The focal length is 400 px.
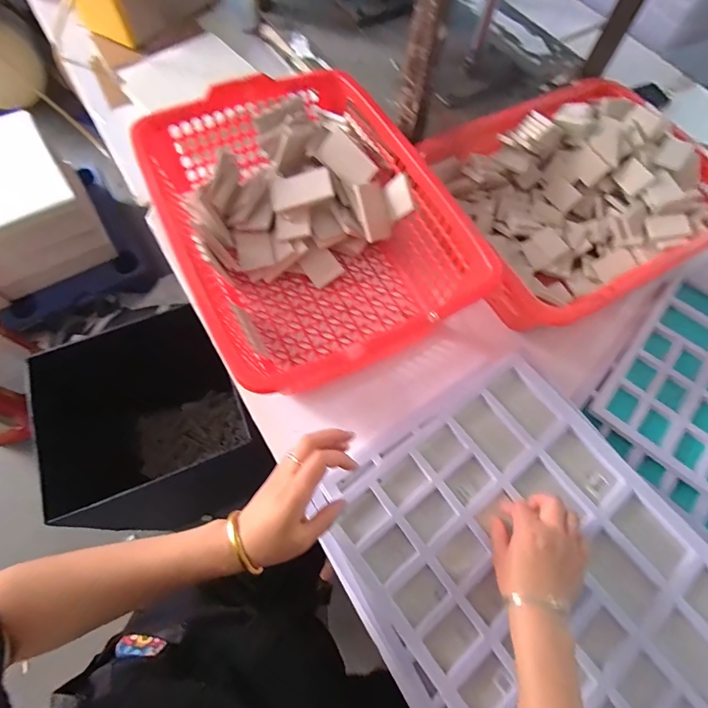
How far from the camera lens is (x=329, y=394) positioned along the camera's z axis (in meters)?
0.59

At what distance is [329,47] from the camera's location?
0.82 meters

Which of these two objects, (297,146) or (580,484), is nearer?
(580,484)

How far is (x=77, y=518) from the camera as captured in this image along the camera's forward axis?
0.67 meters

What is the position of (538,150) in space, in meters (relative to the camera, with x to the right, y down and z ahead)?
(0.302, -0.333, 0.651)

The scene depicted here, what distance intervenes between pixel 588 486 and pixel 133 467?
1.15m

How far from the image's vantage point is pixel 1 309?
4.138 ft

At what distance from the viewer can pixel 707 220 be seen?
23.95 inches

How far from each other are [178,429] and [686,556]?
1.17m

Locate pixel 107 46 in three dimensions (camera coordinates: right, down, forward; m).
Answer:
(-0.513, -0.641, 0.827)

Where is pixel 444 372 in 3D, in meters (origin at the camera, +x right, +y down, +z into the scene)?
(0.139, 0.029, 0.611)

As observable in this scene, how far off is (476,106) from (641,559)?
31.51 inches

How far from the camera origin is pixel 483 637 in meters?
0.42

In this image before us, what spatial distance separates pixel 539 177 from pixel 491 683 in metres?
0.73

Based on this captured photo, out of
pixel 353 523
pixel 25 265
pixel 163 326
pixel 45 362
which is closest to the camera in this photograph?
pixel 353 523

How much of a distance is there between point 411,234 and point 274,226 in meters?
0.22

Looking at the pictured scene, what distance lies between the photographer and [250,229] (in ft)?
2.08

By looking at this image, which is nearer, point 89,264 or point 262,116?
point 262,116

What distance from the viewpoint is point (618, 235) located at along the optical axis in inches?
25.53

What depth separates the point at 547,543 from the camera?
0.39 metres

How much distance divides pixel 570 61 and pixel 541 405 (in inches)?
29.63

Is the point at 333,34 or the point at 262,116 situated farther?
the point at 333,34

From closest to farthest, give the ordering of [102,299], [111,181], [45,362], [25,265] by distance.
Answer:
[45,362], [25,265], [102,299], [111,181]
